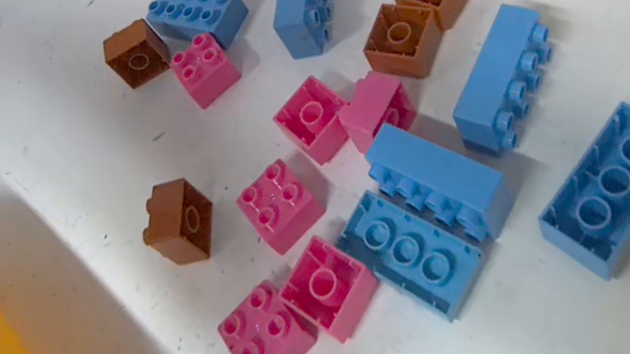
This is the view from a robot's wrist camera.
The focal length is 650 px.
Q: Measuring horizontal pixel position from the image's left edge, is the pink lego at pixel (331, 288) farther from that edge than the brown-orange studded plastic brick at pixel (177, 235)?
A: yes
Q: If I put my fingers on the right side of the pink lego at pixel (331, 288), from the camera's view, are they between the pink lego at pixel (331, 288) and the pink square studded plastic brick at pixel (203, 66)?
A: no
Q: Would the pink square studded plastic brick at pixel (203, 66) be right of centre in a horizontally flipped copy of this image?
A: yes
